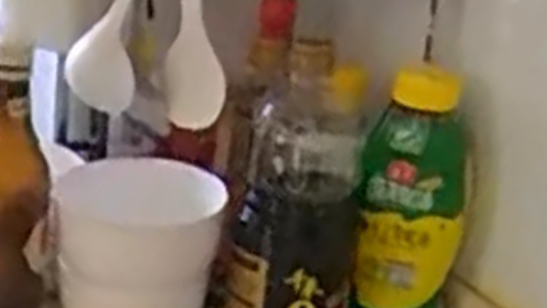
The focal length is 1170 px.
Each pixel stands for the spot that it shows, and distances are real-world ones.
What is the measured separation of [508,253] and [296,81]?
23.63 inches

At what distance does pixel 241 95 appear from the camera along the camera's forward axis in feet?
3.380

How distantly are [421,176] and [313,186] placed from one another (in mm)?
90

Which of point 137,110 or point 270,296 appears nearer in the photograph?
point 270,296

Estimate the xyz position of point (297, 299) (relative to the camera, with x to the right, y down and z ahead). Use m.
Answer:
(0.020, 0.115, 0.945)

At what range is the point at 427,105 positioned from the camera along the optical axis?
0.938m

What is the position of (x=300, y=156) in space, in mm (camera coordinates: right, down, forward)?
(22, 2, 940)

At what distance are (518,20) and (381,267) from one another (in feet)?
1.273

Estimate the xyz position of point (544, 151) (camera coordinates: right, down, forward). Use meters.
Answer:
(0.310, -0.002, 1.324)

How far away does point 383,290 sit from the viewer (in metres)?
0.971

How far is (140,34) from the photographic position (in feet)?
3.466

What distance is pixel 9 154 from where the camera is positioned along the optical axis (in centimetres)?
93.1

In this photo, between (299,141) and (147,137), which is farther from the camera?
(147,137)

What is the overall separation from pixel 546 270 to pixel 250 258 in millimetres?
588

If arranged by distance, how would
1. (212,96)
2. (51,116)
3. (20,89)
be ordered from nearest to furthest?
(20,89)
(212,96)
(51,116)

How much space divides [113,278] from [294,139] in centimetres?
17.8

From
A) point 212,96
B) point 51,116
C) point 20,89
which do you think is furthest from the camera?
point 51,116

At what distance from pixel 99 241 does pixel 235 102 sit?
173 mm

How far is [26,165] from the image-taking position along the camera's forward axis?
933 millimetres

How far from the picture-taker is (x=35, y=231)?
3.052ft

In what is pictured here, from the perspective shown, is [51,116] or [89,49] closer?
[89,49]

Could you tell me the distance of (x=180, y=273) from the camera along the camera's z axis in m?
0.974

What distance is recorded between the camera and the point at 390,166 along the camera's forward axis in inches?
37.96
